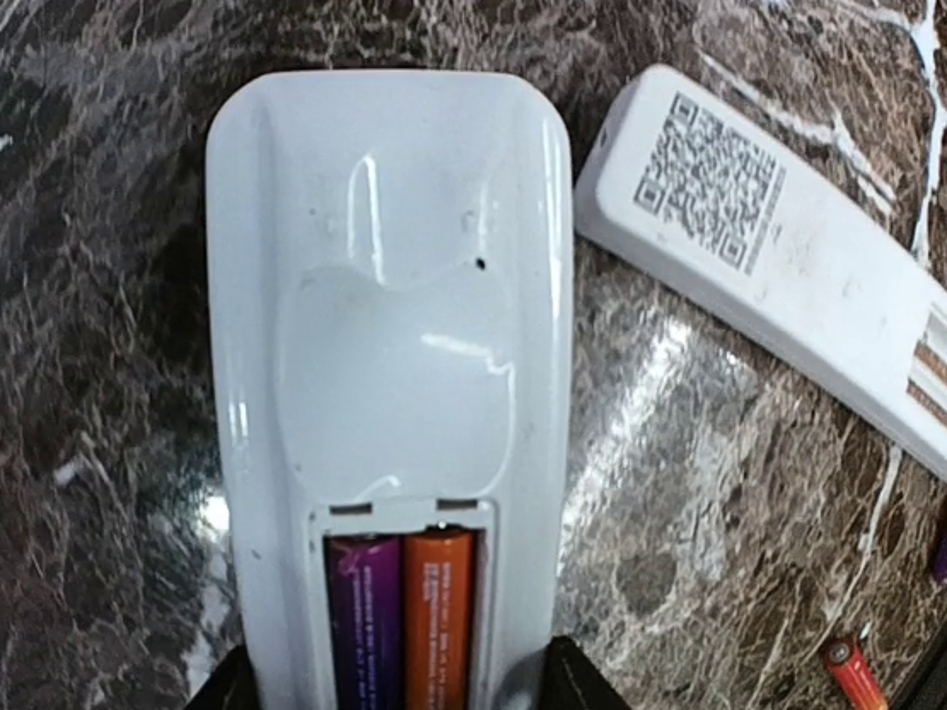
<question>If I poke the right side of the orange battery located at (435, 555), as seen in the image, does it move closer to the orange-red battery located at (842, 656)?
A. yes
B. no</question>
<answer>B.</answer>
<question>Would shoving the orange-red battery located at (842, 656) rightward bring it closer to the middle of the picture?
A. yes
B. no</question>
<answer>B.</answer>
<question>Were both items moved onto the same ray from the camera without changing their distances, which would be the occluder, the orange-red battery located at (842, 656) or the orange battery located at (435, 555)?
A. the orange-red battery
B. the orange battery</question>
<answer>B.</answer>
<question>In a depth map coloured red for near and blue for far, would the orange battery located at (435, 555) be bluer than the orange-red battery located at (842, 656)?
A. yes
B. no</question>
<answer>B.</answer>
